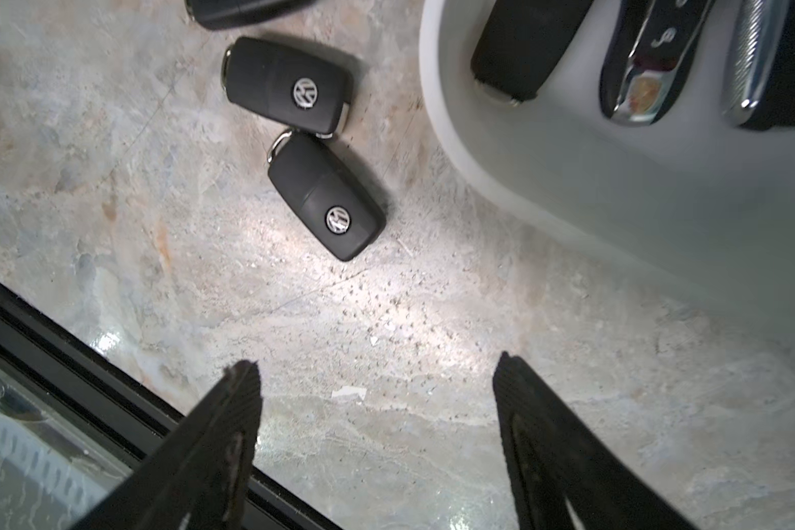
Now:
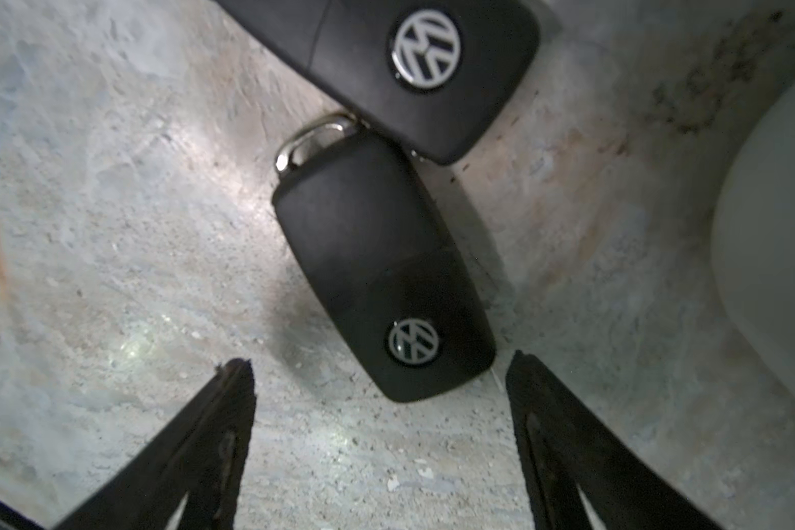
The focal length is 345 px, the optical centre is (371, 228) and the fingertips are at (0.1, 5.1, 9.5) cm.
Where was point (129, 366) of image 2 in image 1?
[225, 294]
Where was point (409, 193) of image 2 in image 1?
[319, 155]
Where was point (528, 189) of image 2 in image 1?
[383, 139]
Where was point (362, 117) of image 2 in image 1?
[294, 127]
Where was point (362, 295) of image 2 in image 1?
[309, 202]
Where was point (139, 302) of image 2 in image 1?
[226, 254]
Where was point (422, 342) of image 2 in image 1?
[342, 219]
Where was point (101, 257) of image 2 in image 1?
[207, 234]
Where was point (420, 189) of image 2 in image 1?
[325, 152]
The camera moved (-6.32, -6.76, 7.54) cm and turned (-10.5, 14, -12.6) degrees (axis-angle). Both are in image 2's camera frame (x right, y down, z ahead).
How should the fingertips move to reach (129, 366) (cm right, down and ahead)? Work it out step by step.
Same point in image 1: (225, 294)
Lens distortion: small
Corrected for the turn = (225, 294) rotated by (10.5, -14, 12.6) degrees = (109, 187)
Disparity in y = 187 - 366 = -179 px
Pixels from centre = 187 - 228 = -41 px
Depth = (focal length * move down - pixels from centre * move ahead) / disparity = (345 * (-6.76) - (-41) * 7.54) / (-179) = (-2332.2 - (-309.14)) / (-179) = -2023.06 / (-179) = 11.3 cm
Right of the camera ~ -8.0 cm
Down from the camera ~ 4.2 cm
Offset = (right, down, depth) - fingertips = (-8.0, 4.2, 11.3) - (0.1, 5.1, 9.5) = (-8.1, -0.9, 1.8) cm
Would closing now pinch that exact spot? no
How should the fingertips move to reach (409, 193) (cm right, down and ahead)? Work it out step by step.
Same point in image 1: (319, 155)
Lens distortion: small
Corrected for the turn = (319, 155) rotated by (10.5, -14, 12.6) degrees = (249, 57)
Disparity in x = 249 - 409 = -160 px
Pixels from centre = 249 - 371 = -122 px
Depth = (focal length * move right - pixels from centre * move ahead) / disparity = (345 * (-6.32) - (-122) * 7.54) / (-160) = (-2180.4 - (-919.88)) / (-160) = -1260.52 / (-160) = 7.9 cm
Right of the camera = (x - centre x) * depth / focal length = (409 - 371) * 7.9 / 345 = 0.9 cm
Down from the camera = (y - centre y) * depth / focal length = (193 - 228) * 7.9 / 345 = -0.8 cm
Offset = (right, down, depth) - fingertips = (0.9, -0.8, 7.9) - (0.1, 5.1, 9.5) = (0.8, -5.9, -1.6) cm
Would closing now pinch that exact spot? no
